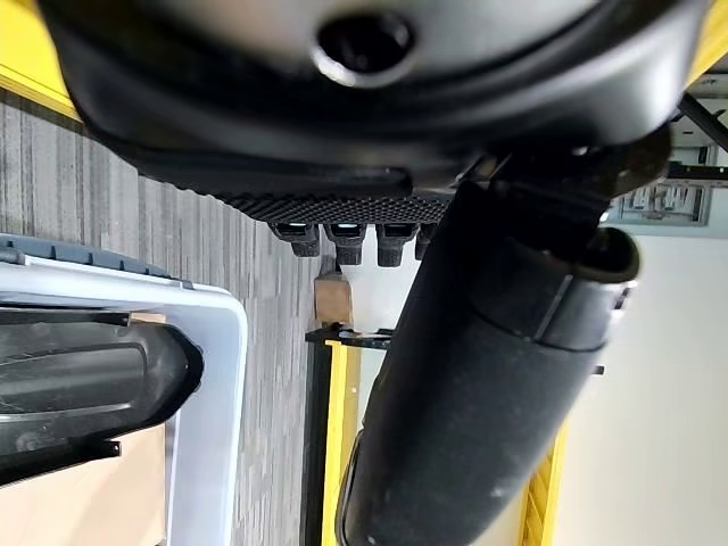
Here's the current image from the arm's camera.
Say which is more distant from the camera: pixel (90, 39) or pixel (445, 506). pixel (445, 506)
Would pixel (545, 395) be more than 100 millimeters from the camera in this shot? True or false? False.
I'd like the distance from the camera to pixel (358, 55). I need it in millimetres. 44
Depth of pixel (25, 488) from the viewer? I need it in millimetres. 285
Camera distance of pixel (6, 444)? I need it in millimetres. 271
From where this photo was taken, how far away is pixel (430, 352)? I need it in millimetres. 64
